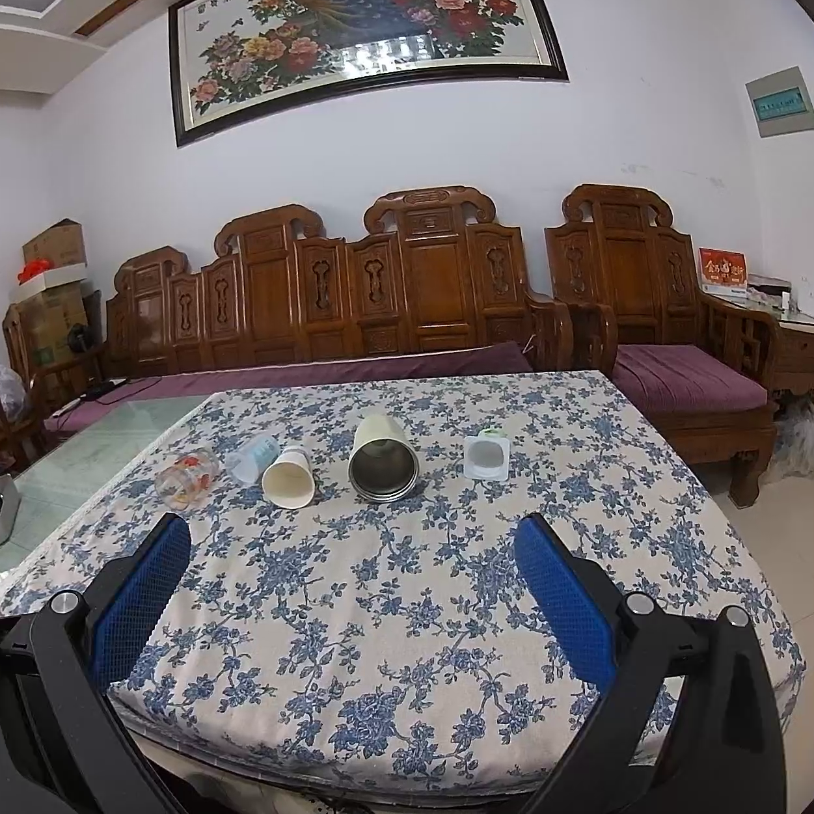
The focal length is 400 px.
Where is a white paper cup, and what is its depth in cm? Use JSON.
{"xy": [287, 483], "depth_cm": 52.8}
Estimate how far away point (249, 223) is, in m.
1.61
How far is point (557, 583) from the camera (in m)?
0.08
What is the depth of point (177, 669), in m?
0.30
